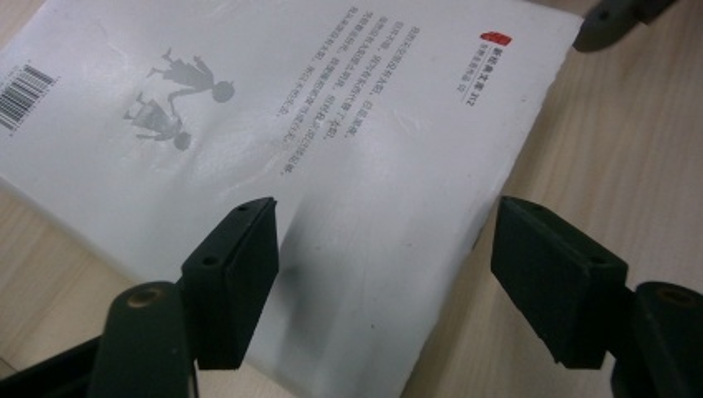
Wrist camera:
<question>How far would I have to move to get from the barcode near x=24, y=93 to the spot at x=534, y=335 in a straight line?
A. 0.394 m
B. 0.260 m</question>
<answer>B</answer>
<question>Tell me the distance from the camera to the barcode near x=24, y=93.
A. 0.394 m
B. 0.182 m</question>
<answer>B</answer>
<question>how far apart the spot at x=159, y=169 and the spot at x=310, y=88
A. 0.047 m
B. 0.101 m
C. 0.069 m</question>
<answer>C</answer>
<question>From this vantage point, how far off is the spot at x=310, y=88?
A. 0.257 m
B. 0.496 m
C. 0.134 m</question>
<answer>C</answer>
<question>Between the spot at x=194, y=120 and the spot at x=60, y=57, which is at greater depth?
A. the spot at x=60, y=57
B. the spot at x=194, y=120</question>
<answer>A</answer>
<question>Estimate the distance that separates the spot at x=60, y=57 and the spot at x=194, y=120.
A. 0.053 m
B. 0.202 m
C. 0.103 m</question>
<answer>C</answer>
